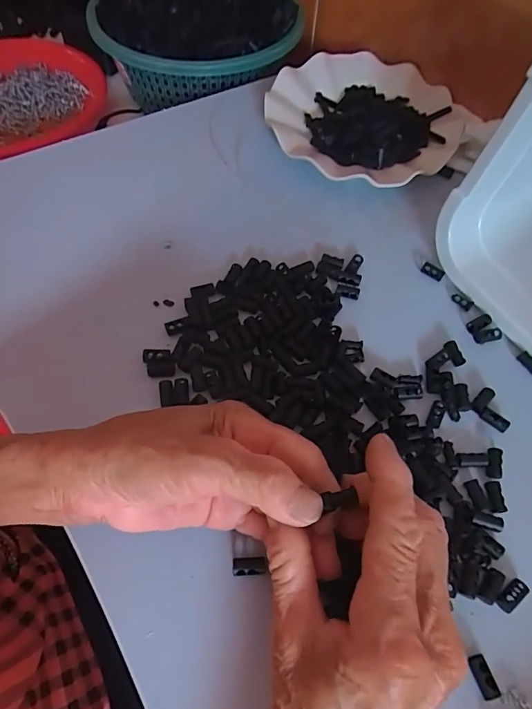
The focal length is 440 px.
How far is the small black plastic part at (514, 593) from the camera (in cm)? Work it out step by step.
Edges: (523, 582), (500, 609)
Physical size ≈ 1.9 cm
Size in the image = √((523 - 500)² + (609 - 582)²) = 35 px
Distance = focal length × physical size / size in the image = 440 × 1.9 / 35 = 23.9 cm
